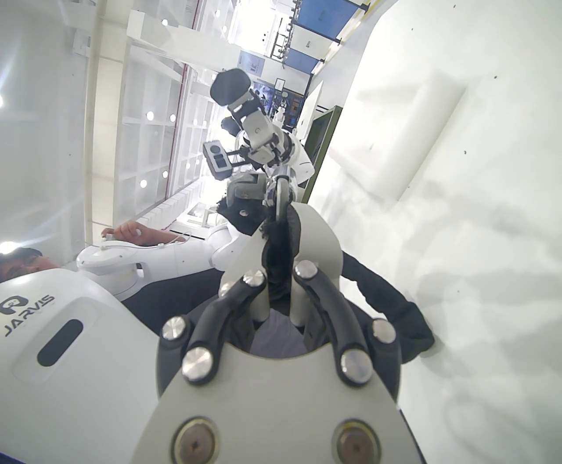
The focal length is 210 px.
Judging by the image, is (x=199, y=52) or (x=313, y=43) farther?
(x=313, y=43)

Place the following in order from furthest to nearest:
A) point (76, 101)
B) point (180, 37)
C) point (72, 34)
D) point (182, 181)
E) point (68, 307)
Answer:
point (182, 181)
point (180, 37)
point (76, 101)
point (72, 34)
point (68, 307)

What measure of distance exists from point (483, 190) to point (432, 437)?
22.7 cm

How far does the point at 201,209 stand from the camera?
19.575 feet

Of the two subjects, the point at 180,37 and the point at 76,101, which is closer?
the point at 76,101

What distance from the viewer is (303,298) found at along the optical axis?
0.09 metres

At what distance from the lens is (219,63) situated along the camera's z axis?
12.712 ft

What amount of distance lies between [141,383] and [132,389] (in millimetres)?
15

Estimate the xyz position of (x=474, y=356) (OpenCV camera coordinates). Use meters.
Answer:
(0.159, 0.107, 0.159)

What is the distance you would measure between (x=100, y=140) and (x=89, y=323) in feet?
15.20

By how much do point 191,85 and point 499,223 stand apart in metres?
6.48

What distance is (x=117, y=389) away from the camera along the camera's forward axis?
0.26m

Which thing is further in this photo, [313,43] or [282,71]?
[282,71]

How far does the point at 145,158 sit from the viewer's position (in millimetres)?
4682

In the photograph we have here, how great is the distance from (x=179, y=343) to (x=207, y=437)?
0.03m

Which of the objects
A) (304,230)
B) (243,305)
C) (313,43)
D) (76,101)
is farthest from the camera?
(313,43)

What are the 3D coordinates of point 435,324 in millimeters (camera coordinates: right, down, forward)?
(153, 98, 200)

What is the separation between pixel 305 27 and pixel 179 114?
3465 millimetres

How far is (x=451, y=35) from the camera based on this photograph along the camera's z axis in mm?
261

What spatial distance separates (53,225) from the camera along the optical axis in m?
3.40

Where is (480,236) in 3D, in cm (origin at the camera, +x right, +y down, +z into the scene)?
(18.1, 1.1, 18.1)

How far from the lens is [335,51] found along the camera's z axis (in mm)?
3924

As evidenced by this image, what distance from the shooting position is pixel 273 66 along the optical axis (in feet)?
16.51
